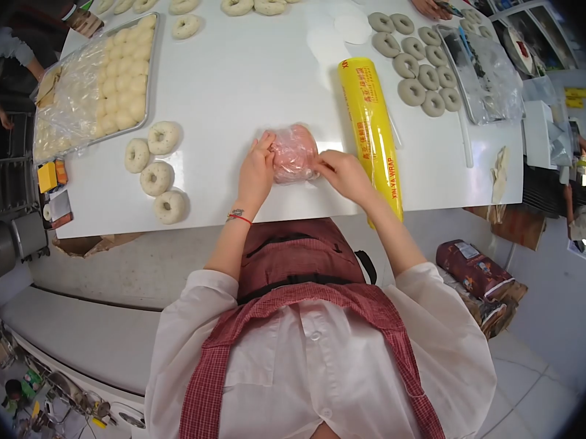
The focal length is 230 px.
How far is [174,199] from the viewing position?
1.612 ft

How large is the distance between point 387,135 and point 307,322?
1.419 feet

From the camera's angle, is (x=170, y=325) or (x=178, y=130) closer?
(x=170, y=325)

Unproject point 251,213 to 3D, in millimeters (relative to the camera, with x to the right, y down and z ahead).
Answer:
(-81, -12, 438)

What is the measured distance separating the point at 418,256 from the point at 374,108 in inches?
12.81

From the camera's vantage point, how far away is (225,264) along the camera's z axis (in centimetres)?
37.5

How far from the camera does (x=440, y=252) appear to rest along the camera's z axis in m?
1.54

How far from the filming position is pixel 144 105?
16.78 inches

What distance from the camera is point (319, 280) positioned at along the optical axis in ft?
1.28

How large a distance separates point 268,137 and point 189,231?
3.516ft

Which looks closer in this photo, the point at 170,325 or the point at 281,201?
the point at 170,325

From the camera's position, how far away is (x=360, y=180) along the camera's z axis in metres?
0.38

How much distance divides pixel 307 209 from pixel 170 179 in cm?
36.6

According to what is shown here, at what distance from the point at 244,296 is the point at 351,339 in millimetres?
258

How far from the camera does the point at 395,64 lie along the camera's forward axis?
485mm

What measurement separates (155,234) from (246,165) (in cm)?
116.5

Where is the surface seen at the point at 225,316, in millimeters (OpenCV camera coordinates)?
(-97, 140, 295)

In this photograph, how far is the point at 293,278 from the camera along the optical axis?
0.39 m

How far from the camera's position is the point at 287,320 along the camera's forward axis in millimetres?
245

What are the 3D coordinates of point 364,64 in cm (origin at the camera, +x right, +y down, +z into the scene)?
(16.8, -35.5, 40.8)
